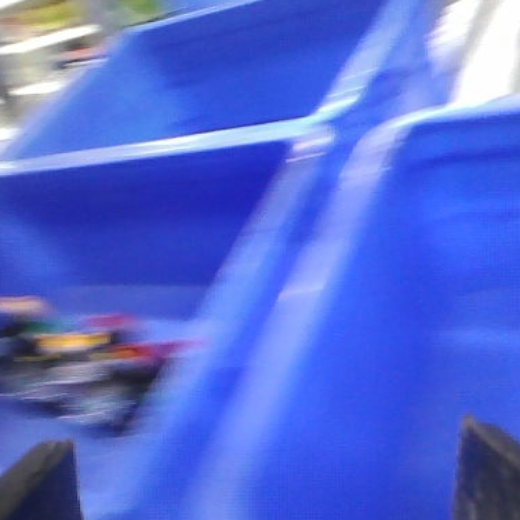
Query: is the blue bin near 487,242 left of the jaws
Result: Nope
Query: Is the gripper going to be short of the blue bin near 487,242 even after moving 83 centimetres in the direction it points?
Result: Nope
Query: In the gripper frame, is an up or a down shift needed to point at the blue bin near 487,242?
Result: Down
